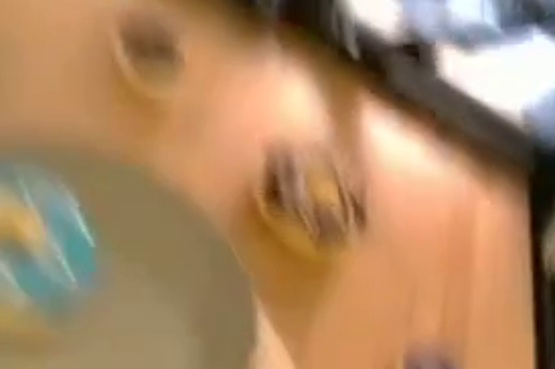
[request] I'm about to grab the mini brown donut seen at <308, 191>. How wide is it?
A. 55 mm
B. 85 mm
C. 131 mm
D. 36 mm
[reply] B
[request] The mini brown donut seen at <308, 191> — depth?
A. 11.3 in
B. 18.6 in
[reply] B
